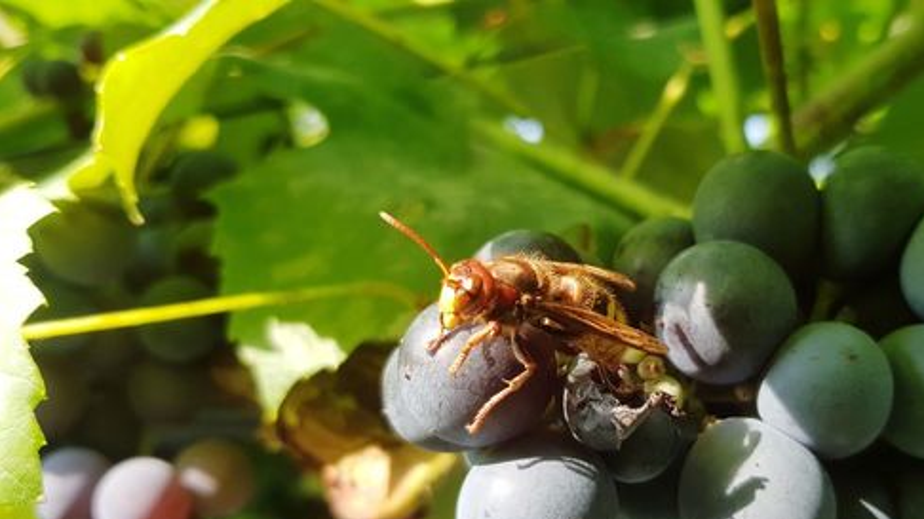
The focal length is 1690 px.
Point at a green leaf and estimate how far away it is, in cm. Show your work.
Pixel: (364, 181)
Edge pixels: (219, 253), (504, 154)
Size in pixels = sqrt((504 - 219)**2 + (253 - 154)**2) = 302 px
Actual size ~ 4.6 cm
Depth = focal length * actual size / size in pixels = 1690 * 4.6 / 302 = 25.7 cm
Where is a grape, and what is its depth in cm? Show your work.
Pixel: (470, 383)
Edge pixels: (398, 365), (548, 402)
Size in pixels = sqrt((548 - 398)**2 + (402 - 365)**2) = 154 px
Actual size ~ 1.7 cm
Depth = focal length * actual size / size in pixels = 1690 * 1.7 / 154 = 18.7 cm
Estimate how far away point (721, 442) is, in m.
0.188
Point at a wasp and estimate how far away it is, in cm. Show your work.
Pixel: (533, 308)
Edge pixels: (381, 213), (666, 350)
Size in pixels = sqrt((666 - 381)**2 + (350 - 213)**2) = 316 px
Actual size ~ 3.3 cm
Depth = focal length * actual size / size in pixels = 1690 * 3.3 / 316 = 17.6 cm
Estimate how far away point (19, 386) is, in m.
0.203
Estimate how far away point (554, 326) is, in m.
0.176
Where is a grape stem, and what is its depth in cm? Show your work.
Pixel: (211, 308)
Edge pixels: (21, 331), (413, 293)
Size in pixels = sqrt((413 - 21)**2 + (331 - 293)**2) = 394 px
Actual size ~ 5.5 cm
Depth = focal length * actual size / size in pixels = 1690 * 5.5 / 394 = 23.6 cm
